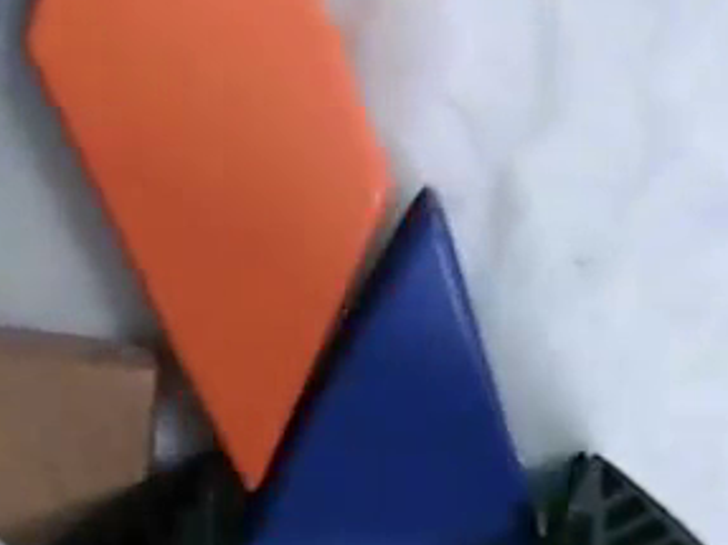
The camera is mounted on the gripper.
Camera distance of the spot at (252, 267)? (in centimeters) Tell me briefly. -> Close to 10.7 cm.
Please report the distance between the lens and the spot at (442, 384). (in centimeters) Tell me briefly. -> 11.2 cm or so.
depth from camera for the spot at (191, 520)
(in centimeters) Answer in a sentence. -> Its depth is about 11.2 cm.
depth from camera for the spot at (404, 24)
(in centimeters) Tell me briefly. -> Looks like 11.2 cm.
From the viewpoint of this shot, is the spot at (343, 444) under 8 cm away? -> no
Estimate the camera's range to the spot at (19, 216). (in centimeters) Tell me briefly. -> 11.6 cm from the camera.
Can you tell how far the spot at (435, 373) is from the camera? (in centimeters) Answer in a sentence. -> I'd say 11.2 cm.
